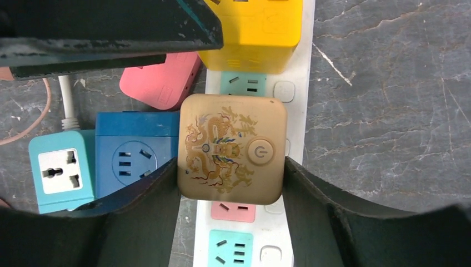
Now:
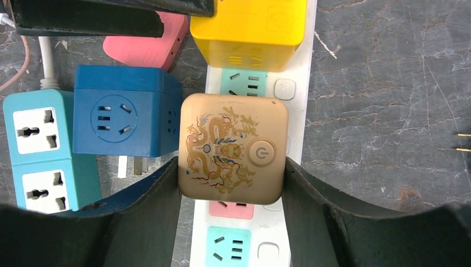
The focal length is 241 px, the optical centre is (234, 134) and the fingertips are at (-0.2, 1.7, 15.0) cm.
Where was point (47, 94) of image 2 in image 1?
[69, 136]
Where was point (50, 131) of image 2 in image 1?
[73, 171]
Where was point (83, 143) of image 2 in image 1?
[105, 188]
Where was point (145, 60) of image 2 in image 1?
[161, 96]
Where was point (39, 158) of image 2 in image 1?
[63, 197]
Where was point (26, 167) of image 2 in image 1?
[52, 206]
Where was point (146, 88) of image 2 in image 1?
[164, 134]
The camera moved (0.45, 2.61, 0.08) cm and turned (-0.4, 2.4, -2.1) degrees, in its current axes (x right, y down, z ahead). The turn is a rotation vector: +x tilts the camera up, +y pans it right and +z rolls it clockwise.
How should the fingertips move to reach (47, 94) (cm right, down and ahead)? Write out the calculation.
Match in image 1: (69, 136)
Lens distortion: small
Without the rotation = (69, 136) rotated by (0.4, -2.4, 2.1) degrees = (54, 128)
Disparity in y = 128 - 94 = 34 px
Pixels from centre = 128 - 134 = -6 px
Depth = (focal length · move down - pixels from centre · move ahead) / disparity = (241 · 2.61 - (-6) · 0.08) / 34 = (629.01 - (-0.48)) / 34 = 629.49 / 34 = 18.5 cm
Right of the camera = (x - centre x) · depth / focal length = (47 - 234) · 18.5 / 241 = -14.4 cm
Down from the camera = (y - centre y) · depth / focal length = (94 - 134) · 18.5 / 241 = -3.1 cm
From the fingertips = (right, down, depth) - fingertips = (-14.4, -3.1, 18.5) - (-0.2, 1.7, 15.0) = (-14.2, -4.8, 3.5) cm
Is that point where the fingertips would close? no
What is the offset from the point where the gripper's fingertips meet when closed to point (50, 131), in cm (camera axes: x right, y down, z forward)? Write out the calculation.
Match in image 1: (73, 171)
Lens distortion: small
Without the rotation = (73, 171) rotated by (0.4, -2.4, 2.1) degrees = (57, 164)
Disparity in y = 164 - 131 = 33 px
Pixels from centre = 164 - 134 = 30 px
Depth = (focal length · move down - pixels from centre · move ahead) / disparity = (241 · 2.61 - 30 · 0.08) / 33 = (629.01 - 2.4) / 33 = 626.61 / 33 = 19.0 cm
Right of the camera ≈ -14.7 cm
Down from the camera ≈ -0.2 cm
From the fingertips = (right, down, depth) - fingertips = (-14.7, -0.2, 19.0) - (-0.2, 1.7, 15.0) = (-14.5, -1.9, 4.0) cm
Is that point where the fingertips would close? no
